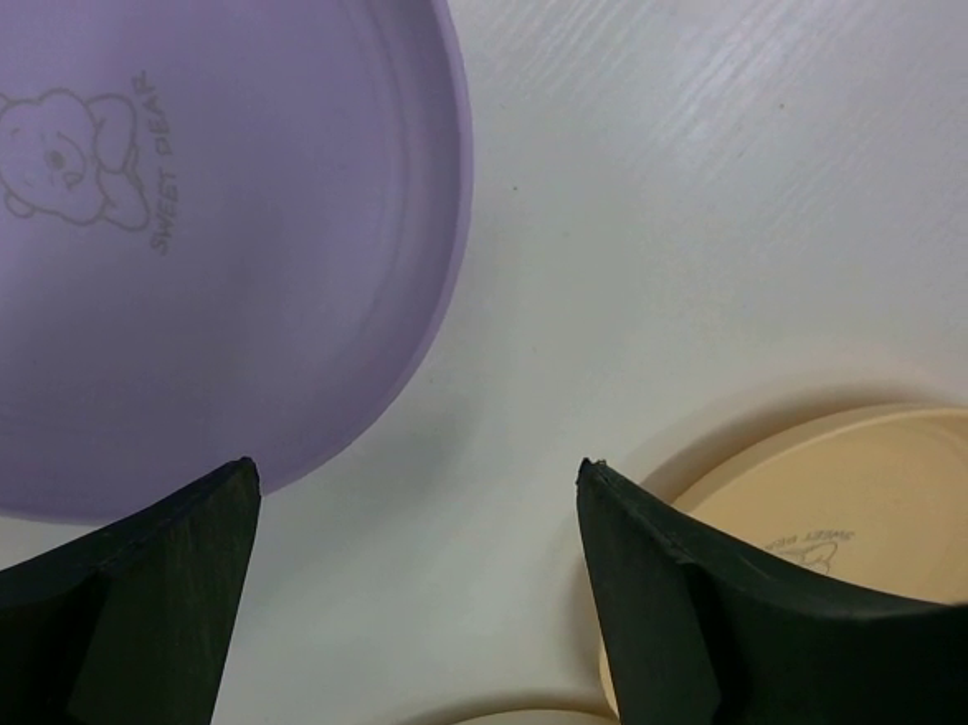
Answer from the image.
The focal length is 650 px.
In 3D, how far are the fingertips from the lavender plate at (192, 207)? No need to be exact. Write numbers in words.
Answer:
Ten centimetres
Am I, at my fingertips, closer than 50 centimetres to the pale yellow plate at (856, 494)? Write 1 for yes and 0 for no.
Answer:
1
